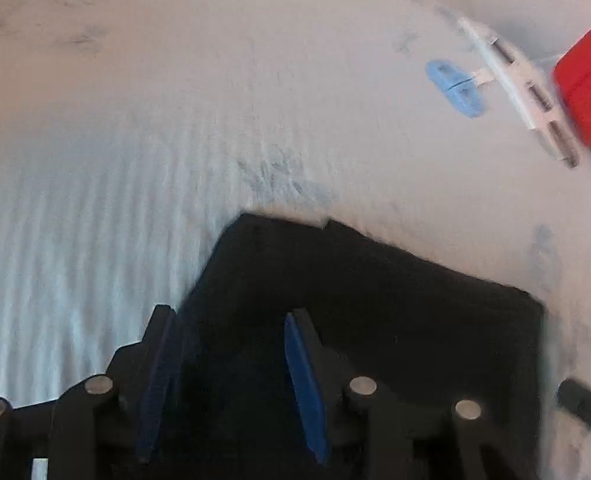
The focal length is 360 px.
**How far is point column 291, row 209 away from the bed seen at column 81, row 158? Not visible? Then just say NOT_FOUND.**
10.8 cm

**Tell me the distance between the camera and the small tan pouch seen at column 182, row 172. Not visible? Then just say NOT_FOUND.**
NOT_FOUND

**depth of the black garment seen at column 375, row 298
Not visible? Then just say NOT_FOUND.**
16.7 cm

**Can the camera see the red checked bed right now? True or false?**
false

